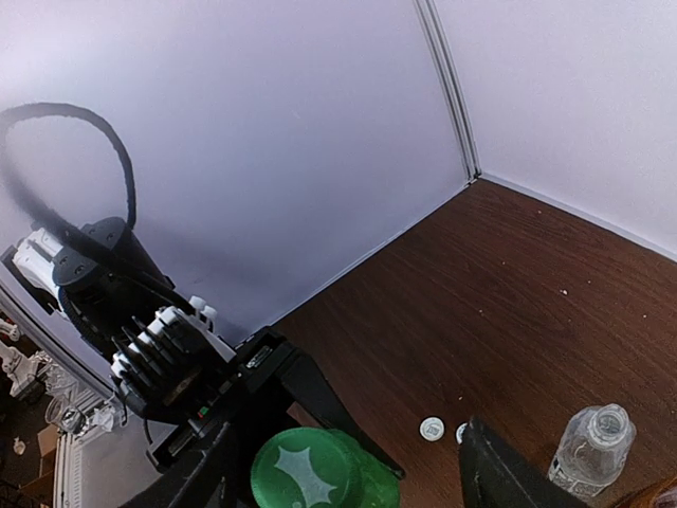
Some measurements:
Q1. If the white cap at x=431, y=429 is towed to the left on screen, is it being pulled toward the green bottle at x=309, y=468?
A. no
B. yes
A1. B

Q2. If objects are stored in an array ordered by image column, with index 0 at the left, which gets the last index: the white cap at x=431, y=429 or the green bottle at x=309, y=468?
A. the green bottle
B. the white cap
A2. B

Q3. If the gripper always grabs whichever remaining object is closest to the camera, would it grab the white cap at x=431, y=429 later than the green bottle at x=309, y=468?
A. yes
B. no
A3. A

